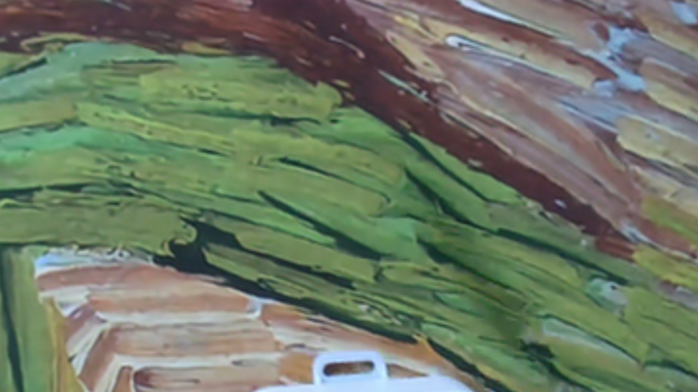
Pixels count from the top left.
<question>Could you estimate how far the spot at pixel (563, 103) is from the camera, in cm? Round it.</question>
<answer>The spot at pixel (563, 103) sits about 27 cm away.</answer>
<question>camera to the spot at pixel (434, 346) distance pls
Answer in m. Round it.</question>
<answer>Its depth is about 0.26 m.</answer>
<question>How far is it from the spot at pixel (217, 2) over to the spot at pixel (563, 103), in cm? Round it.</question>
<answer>It comes to 11 cm.</answer>
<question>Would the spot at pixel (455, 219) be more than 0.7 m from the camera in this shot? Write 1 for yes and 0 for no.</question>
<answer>0</answer>
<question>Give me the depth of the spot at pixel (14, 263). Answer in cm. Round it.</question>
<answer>24 cm, roughly.</answer>
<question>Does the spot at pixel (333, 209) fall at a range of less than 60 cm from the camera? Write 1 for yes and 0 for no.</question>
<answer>1</answer>
